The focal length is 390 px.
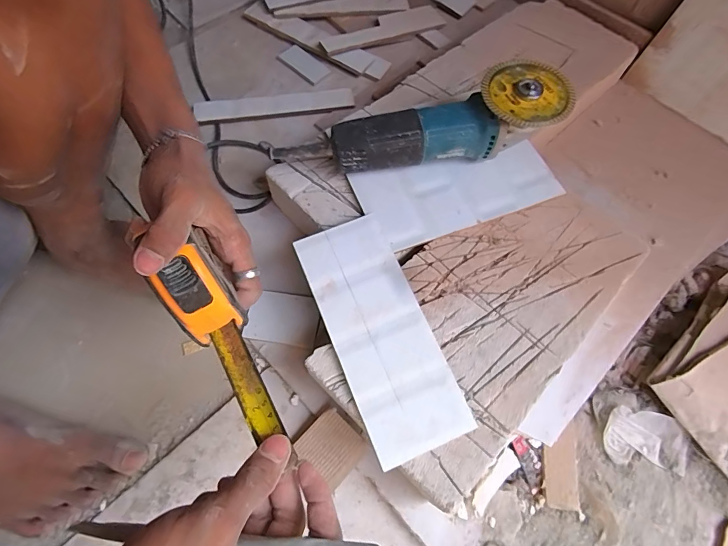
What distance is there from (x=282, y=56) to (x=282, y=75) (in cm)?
3.8

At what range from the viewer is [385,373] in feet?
1.25

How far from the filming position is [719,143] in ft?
2.04

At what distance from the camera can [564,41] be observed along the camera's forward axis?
1.978 ft

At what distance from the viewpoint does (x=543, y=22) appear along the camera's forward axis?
0.62 meters

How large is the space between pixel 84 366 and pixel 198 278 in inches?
12.30

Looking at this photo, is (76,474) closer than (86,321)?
Yes

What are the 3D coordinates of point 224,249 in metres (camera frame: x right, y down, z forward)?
(-0.117, -0.020, 0.323)

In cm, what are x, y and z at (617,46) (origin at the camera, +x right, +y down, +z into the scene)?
(39.1, -34.9, 59.4)

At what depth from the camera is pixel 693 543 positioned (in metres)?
0.55

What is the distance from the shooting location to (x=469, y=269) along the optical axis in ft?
1.45

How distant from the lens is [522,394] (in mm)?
392

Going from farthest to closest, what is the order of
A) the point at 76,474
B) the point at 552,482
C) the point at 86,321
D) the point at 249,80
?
1. the point at 249,80
2. the point at 552,482
3. the point at 86,321
4. the point at 76,474

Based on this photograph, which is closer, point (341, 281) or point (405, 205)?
point (341, 281)

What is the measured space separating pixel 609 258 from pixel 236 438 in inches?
19.01

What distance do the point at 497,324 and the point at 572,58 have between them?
0.46 m

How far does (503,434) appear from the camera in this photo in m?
0.38

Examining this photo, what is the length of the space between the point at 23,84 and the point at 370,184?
33.1 centimetres

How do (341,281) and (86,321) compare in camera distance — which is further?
(86,321)

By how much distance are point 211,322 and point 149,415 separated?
0.24 m

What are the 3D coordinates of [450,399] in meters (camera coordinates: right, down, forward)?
(0.083, 0.122, 0.370)

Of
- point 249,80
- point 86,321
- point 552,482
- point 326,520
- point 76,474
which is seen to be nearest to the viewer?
point 326,520

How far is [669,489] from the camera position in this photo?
1.855 feet
